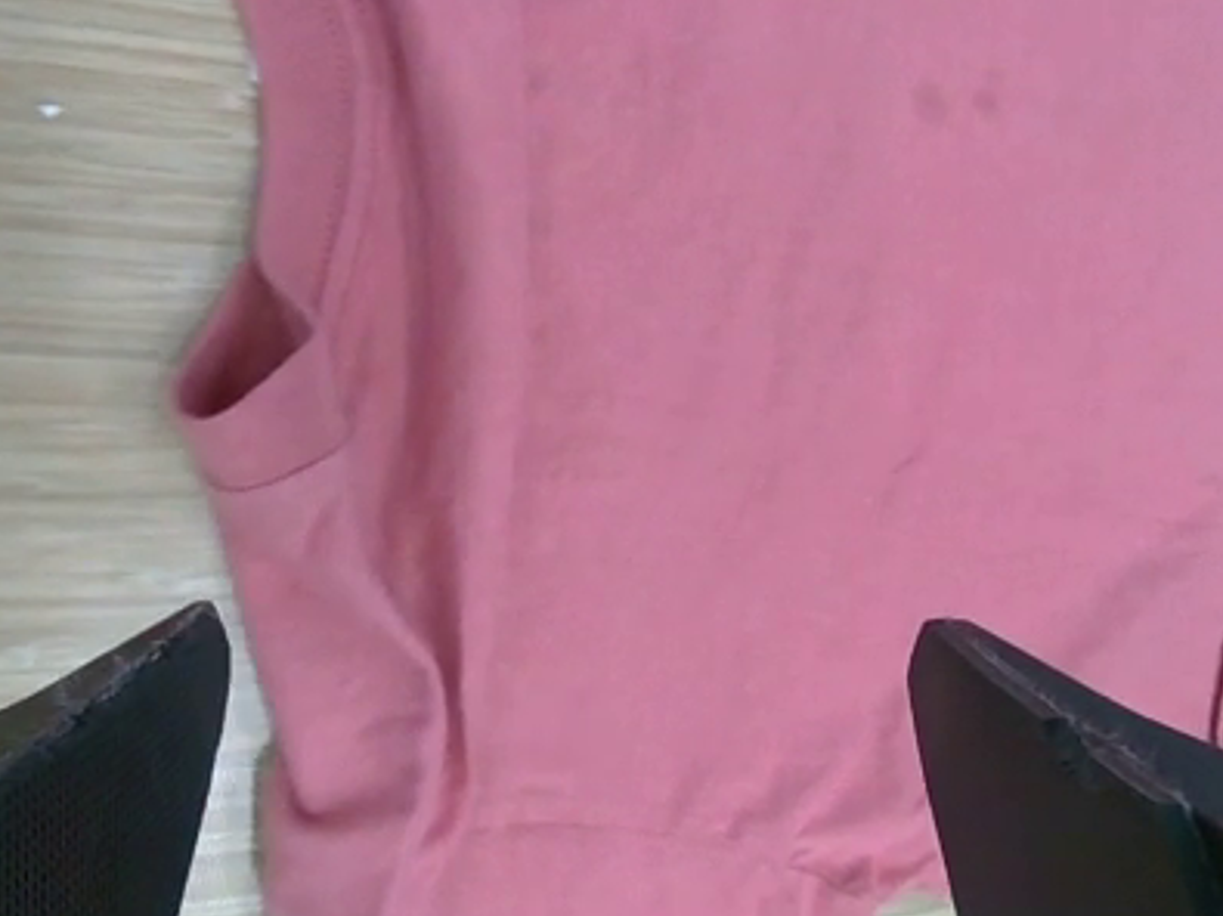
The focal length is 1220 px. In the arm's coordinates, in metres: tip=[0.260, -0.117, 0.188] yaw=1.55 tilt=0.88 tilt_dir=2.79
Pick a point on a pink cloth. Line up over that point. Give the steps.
Pink cloth: at (868, 190)
Spot straight below the gripper: (356, 535)
Offset right in the picture: about 0.158 m
Offset up in the picture: about 0.094 m
Picture right, in the arm's axes = (cos(yaw), sin(yaw)) = (cos(1.55), sin(1.55)) = (0.021, 1.000)
Picture up, in the arm's axes = (-sin(yaw), cos(yaw)) = (-1.000, 0.021)
Move = offset right * picture right + offset up * picture up = 0.158 * (0.021, 1.000) + 0.094 * (-1.000, 0.021) = (-0.091, 0.160) m
New position = tip + move = (0.260, -0.117) + (-0.091, 0.160) = (0.169, 0.043) m
Length of the move = sqrt((-0.091)^2 + 0.160^2) = 0.184 m
Lined up before moving (within 0.02 m)? 0.184 >= 0.02, so no
